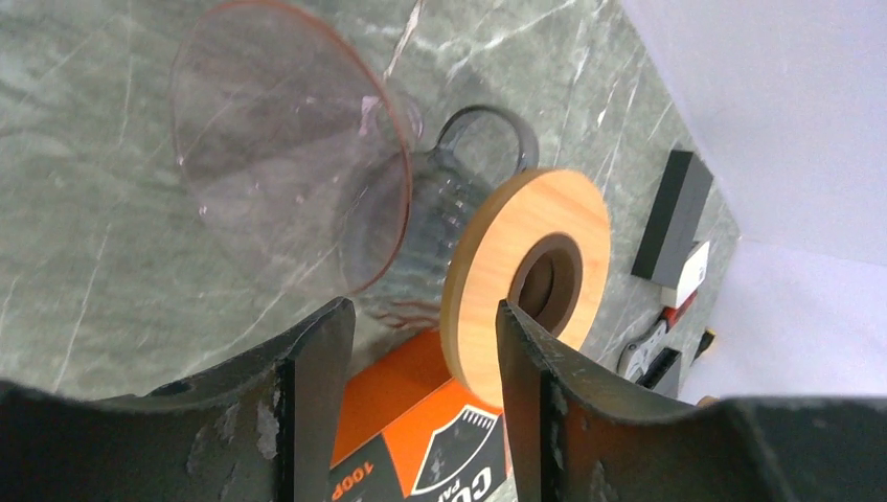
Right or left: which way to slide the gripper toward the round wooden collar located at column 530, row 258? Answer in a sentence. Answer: To bring the tool in line with the round wooden collar located at column 530, row 258, nudge it right.
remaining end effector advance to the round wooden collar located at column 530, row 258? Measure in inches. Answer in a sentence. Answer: In the gripper's forward direction, the gap from the tips to the round wooden collar located at column 530, row 258 measures 1.9 inches.
